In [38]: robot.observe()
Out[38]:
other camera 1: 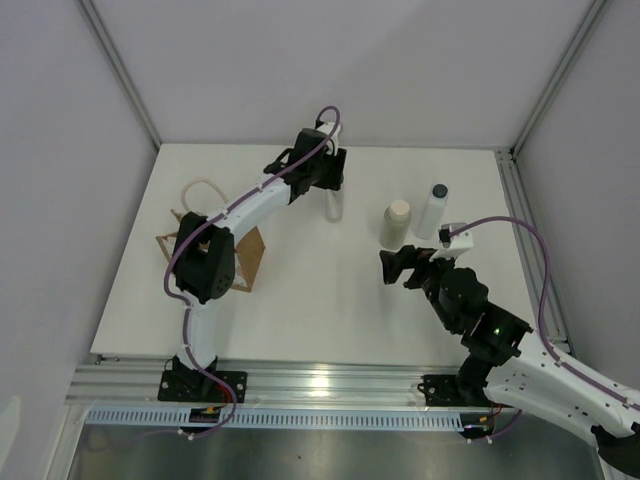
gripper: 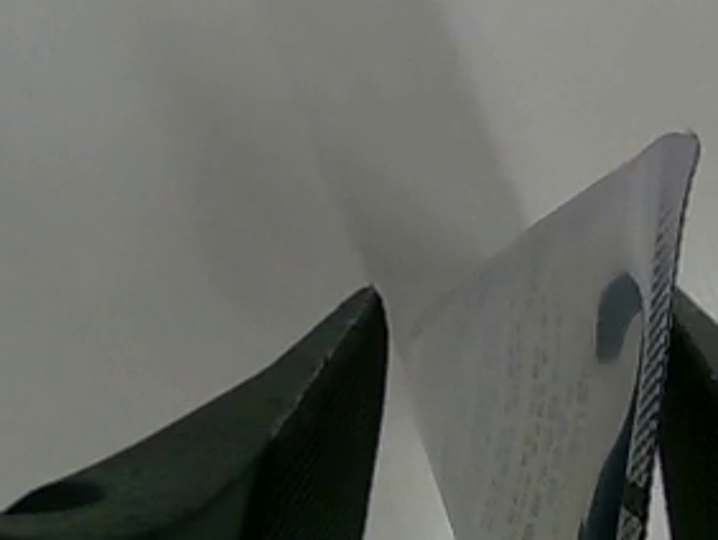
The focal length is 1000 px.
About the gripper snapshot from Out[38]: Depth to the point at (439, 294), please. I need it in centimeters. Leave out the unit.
29.3
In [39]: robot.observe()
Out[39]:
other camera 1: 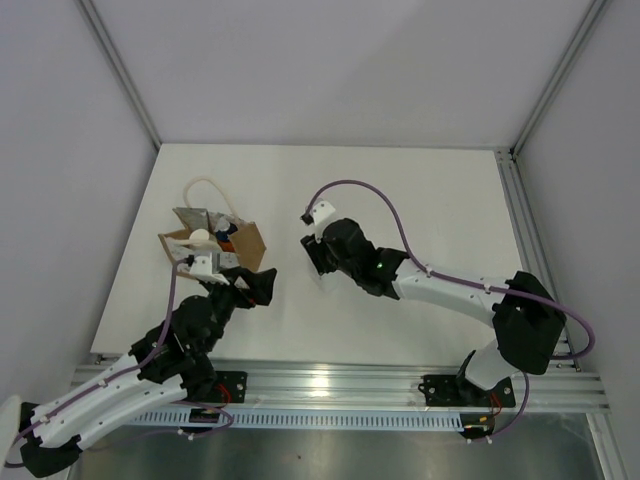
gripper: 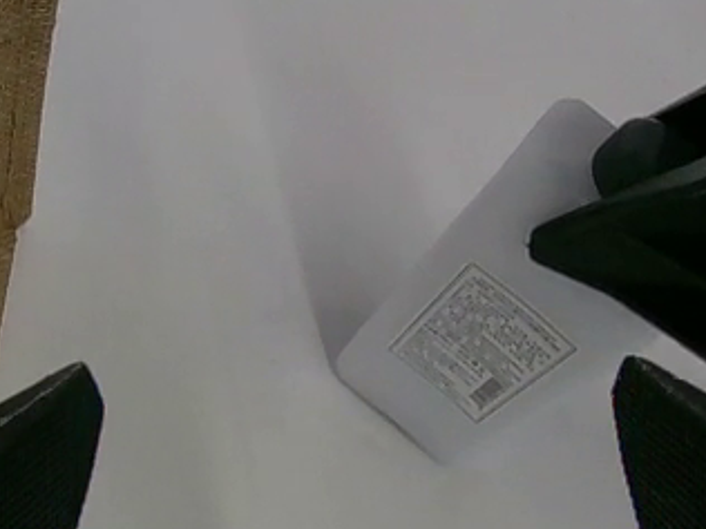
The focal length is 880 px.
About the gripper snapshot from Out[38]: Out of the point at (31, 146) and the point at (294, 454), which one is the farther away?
point at (31, 146)
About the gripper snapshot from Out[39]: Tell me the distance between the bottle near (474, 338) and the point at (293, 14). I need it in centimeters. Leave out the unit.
24.9
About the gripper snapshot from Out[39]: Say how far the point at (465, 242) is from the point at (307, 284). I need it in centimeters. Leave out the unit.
11.4
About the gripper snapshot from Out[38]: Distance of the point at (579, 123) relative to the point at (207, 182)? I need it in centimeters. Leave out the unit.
11.1
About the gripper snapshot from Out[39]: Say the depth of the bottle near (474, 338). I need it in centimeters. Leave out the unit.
32.3
